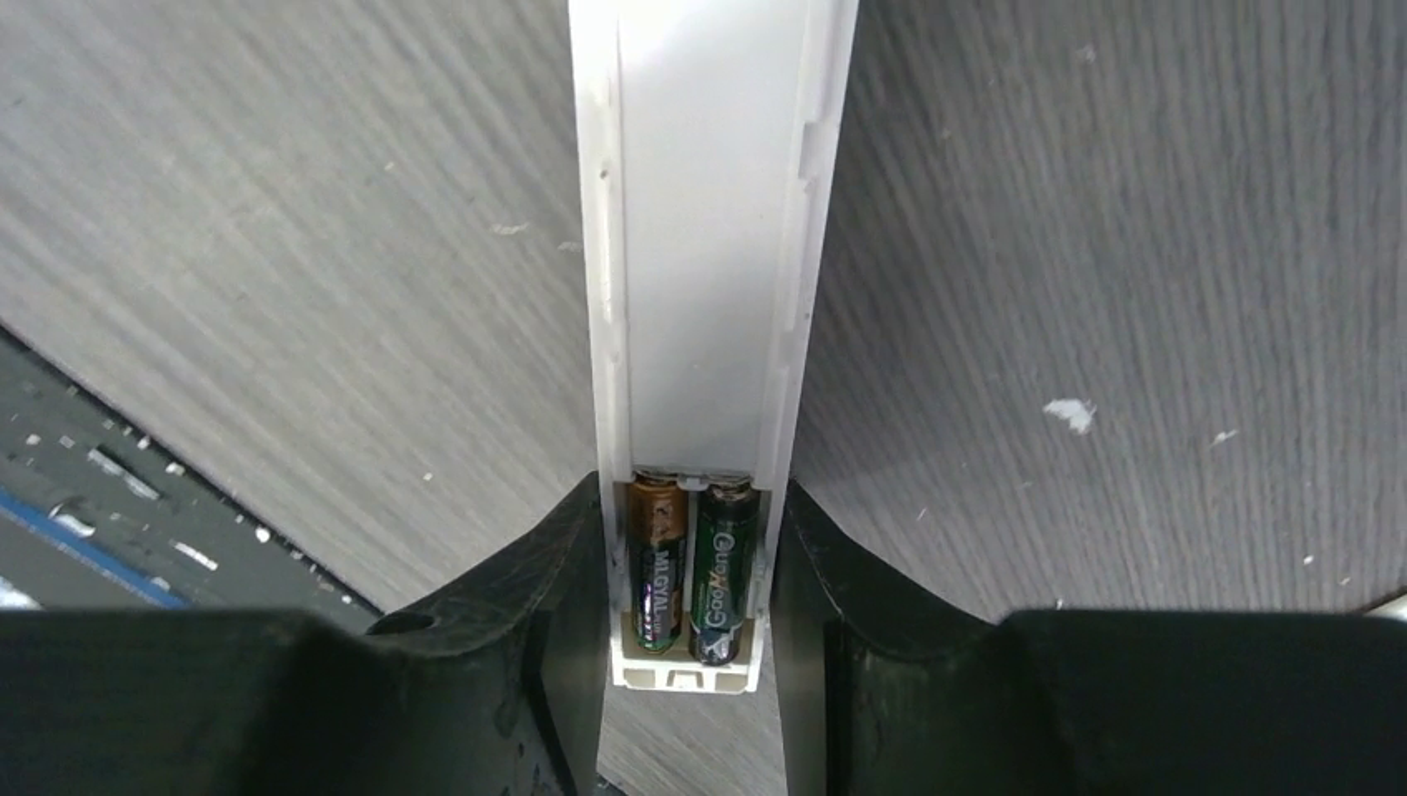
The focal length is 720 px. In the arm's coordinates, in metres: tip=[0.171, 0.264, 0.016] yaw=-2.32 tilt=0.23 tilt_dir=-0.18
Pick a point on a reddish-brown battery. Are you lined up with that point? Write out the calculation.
Reddish-brown battery: at (659, 572)
Where the gripper would land: (692, 481)
Offset right in the image ≈ -0.002 m
Offset up in the image ≈ 0.009 m (as if seen from straight overhead; perspective puts the point's pixel below the landing spot)
Image right, in the arm's axes = (cos(yaw), sin(yaw)) = (cos(-2.32), sin(-2.32)) = (-0.681, -0.732)
Image up, in the arm's axes = (-sin(yaw), cos(yaw)) = (0.732, -0.681)
Move = offset right × image right + offset up × image up = -0.002 × (-0.681, -0.732) + 0.009 × (0.732, -0.681) = (0.008, -0.005) m
Target = tip + move = (0.171, 0.264) + (0.008, -0.005) = (0.179, 0.259) m
Distance to move = √(0.008² + (-0.005)²) = 0.009 m
Lined up (within 0.02 m)? 0.009 < 0.02, so yes
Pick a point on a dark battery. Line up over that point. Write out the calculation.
Dark battery: at (722, 572)
Where the gripper would land: (692, 481)
Offset right in the image ≈ 0.010 m
Offset up in the image ≈ 0.010 m (as if seen from straight overhead; perspective puts the point's pixel below the landing spot)
Image right, in the arm's axes = (cos(yaw), sin(yaw)) = (cos(-2.32), sin(-2.32)) = (-0.681, -0.732)
Image up, in the arm's axes = (-sin(yaw), cos(yaw)) = (0.732, -0.681)
Move = offset right × image right + offset up × image up = 0.010 × (-0.681, -0.732) + 0.010 × (0.732, -0.681) = (0.001, -0.014) m
Target = tip + move = (0.171, 0.264) + (0.001, -0.014) = (0.172, 0.250) m
Distance to move = √(0.001² + (-0.014)²) = 0.014 m
Lined up before moving (within 0.02 m)? 0.014 < 0.02, so yes
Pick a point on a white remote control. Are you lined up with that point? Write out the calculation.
White remote control: at (705, 247)
Where the gripper would land: (692, 481)
Offset right in the image ≈ 0.005 m
Offset up in the image ≈ 0.065 m
Image right, in the arm's axes = (cos(yaw), sin(yaw)) = (cos(-2.32), sin(-2.32)) = (-0.681, -0.732)
Image up, in the arm's axes = (-sin(yaw), cos(yaw)) = (0.732, -0.681)
Move = offset right × image right + offset up × image up = 0.005 × (-0.681, -0.732) + 0.065 × (0.732, -0.681) = (0.044, -0.048) m
Target = tip + move = (0.171, 0.264) + (0.044, -0.048) = (0.215, 0.216) m
Distance to move = √(0.044² + (-0.048)²) = 0.065 m
Lined up (within 0.02 m)? 0.065 ≥ 0.02, so no
